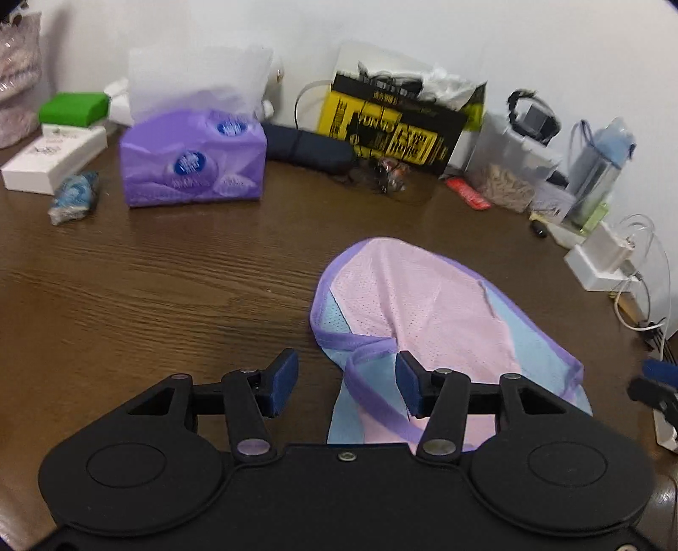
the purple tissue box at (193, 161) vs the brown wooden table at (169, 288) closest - the brown wooden table
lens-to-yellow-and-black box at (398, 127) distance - 39.0 centimetres
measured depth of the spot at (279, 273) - 24.4 centimetres
